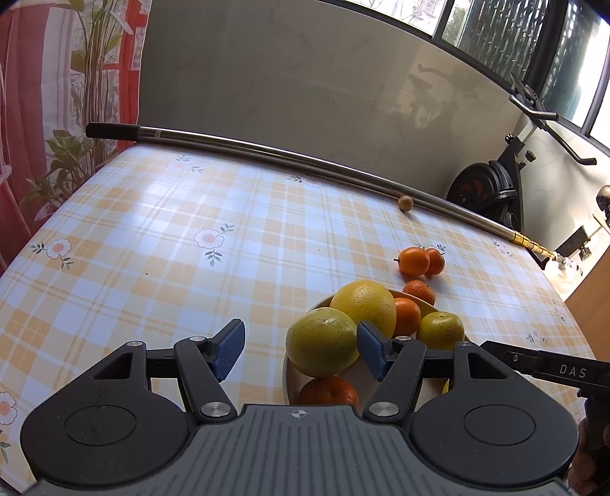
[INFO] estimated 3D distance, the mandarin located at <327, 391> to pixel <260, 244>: 7.2 in
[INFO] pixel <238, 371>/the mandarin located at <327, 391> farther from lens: pixel <238, 371>
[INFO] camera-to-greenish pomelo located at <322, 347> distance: 6.1 in
